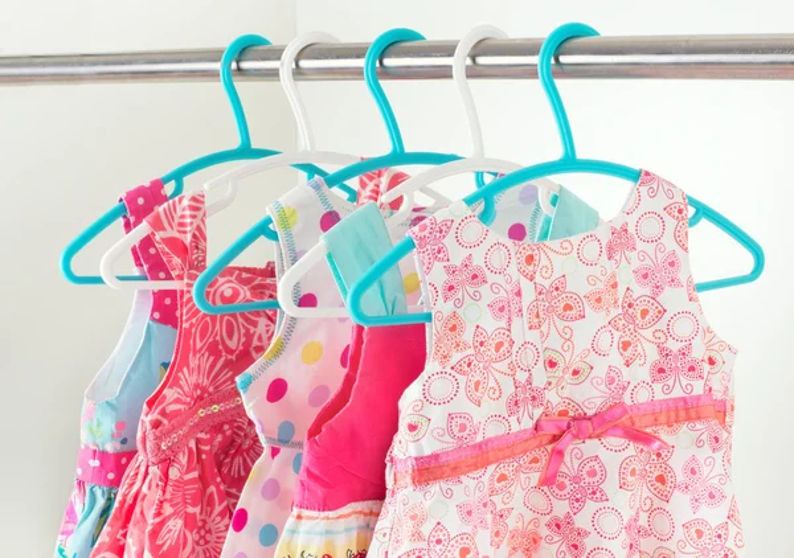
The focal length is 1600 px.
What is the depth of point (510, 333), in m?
1.044
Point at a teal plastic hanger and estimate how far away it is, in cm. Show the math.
Position in the image: (545, 171)
Edges: (351, 290), (708, 206)
Span in pixels = sqrt((708 - 351)^2 + (290 - 206)^2) = 367 px
True span ≈ 24.5 cm
Depth = focal length * true span / span in pixels = 1600 * 24.5 / 367 = 106.8 cm
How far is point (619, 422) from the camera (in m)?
1.067
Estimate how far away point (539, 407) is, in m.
1.056
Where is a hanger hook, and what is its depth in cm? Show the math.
Position in the image: (549, 78)
Edges: (560, 25), (561, 158)
Span in pixels = sqrt((561 - 560)^2 + (158 - 25)^2) = 133 px
True span ≈ 8.8 cm
Depth = focal length * true span / span in pixels = 1600 * 8.8 / 133 = 105.9 cm
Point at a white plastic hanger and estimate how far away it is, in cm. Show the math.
Position in the image: (248, 172)
Edges: (110, 286), (338, 40)
Span in pixels = sqrt((338 - 110)^2 + (286 - 40)^2) = 335 px
True span ≈ 24.7 cm
Depth = focal length * true span / span in pixels = 1600 * 24.7 / 335 = 118.0 cm
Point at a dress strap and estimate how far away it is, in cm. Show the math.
Position in the image: (148, 249)
Edges: (138, 187), (166, 324)
Span in pixels = sqrt((166 - 138)^2 + (324 - 187)^2) = 140 px
True span ≈ 10.6 cm
Depth = focal length * true span / span in pixels = 1600 * 10.6 / 140 = 121.1 cm
